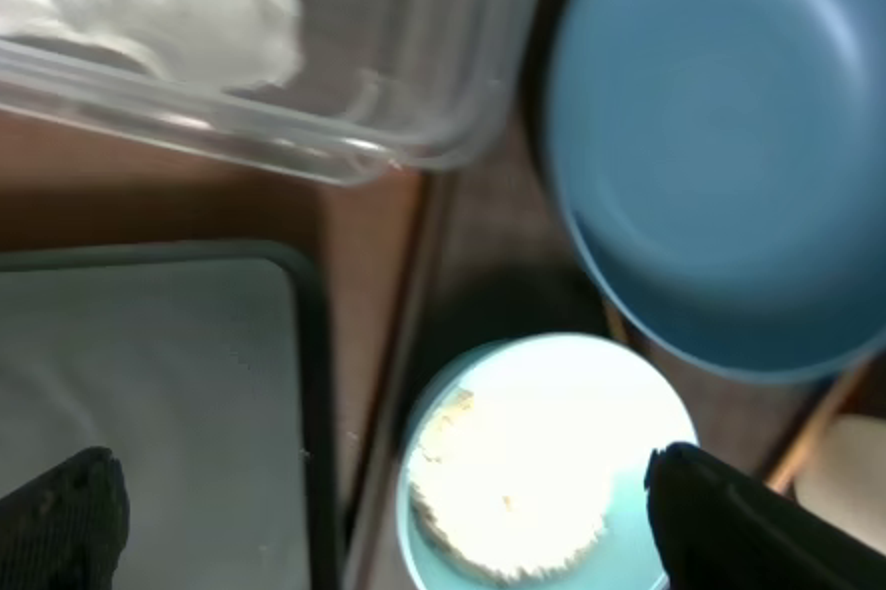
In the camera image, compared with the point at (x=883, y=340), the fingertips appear lower.
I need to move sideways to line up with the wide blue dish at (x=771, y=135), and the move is 7.1 inches to the right.
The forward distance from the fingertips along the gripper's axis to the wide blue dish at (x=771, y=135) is 8.7 inches.
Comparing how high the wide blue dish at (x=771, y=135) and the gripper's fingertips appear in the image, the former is higher.
